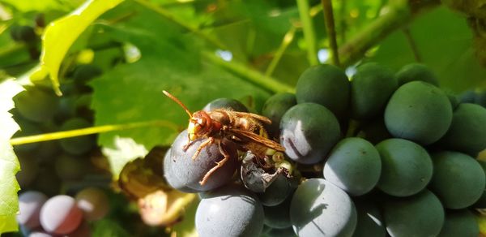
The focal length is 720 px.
Input: Depth-wise, the grape stem @ x=91, y=131 or the grape @ x=201, y=163: which comes first?
Output: the grape
Input: What's the overall length of the wasp @ x=228, y=131?
Output: 3.3 centimeters
Input: Estimate depth: the wasp @ x=228, y=131.
Output: 17.4 centimeters
Input: How far is the green grape @ x=418, y=113 from me, looking through this camera?
Output: 19.0 centimeters
